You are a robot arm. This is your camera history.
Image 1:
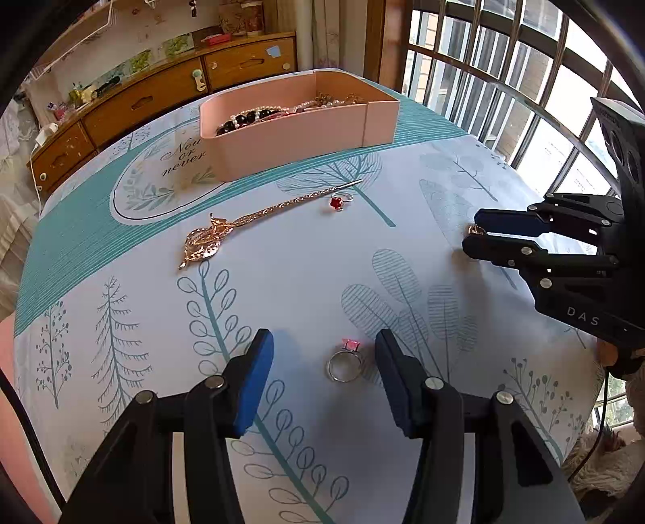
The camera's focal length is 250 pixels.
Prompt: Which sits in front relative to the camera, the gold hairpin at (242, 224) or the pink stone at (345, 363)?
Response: The pink stone

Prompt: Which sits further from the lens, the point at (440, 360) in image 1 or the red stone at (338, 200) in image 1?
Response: The red stone at (338, 200) in image 1

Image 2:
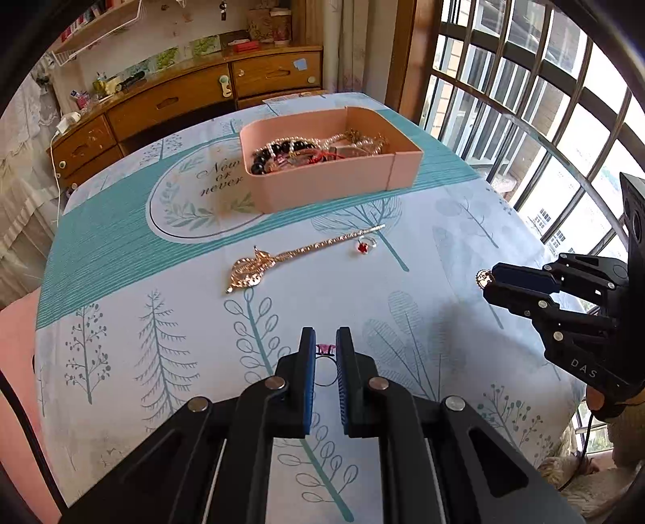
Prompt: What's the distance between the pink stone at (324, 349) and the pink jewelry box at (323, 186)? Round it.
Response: ~15 centimetres

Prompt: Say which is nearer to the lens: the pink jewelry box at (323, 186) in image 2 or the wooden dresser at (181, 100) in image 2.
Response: The pink jewelry box

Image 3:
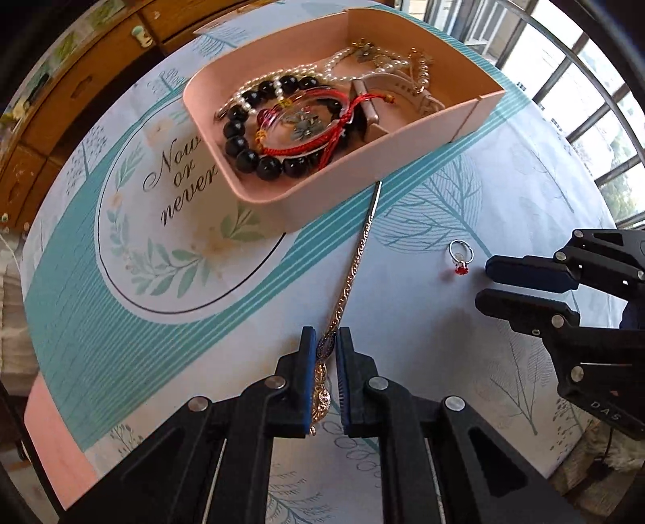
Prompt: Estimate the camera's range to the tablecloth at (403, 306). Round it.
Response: ~13 centimetres

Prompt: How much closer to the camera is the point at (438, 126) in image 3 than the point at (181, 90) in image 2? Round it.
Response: 49 centimetres

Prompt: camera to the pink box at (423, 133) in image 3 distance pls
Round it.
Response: ~11 centimetres

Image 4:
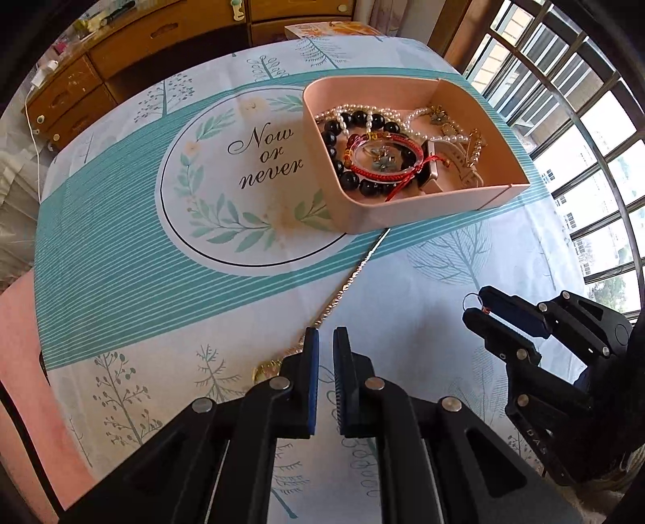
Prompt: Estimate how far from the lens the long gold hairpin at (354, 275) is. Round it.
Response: ~17 centimetres

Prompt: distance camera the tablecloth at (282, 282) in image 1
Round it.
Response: ~15 centimetres

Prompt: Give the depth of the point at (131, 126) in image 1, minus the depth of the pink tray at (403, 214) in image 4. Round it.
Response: 43 centimetres

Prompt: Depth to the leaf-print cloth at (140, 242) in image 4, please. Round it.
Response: ~17 centimetres

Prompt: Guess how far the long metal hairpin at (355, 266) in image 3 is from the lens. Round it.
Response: ~13 centimetres

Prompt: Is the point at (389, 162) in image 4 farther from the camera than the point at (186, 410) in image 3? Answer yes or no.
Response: Yes

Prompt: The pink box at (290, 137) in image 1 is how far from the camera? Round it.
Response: ~18 centimetres

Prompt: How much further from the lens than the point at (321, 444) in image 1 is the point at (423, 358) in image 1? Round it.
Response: ~2 centimetres

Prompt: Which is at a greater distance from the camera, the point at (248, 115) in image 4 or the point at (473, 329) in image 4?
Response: The point at (248, 115) in image 4

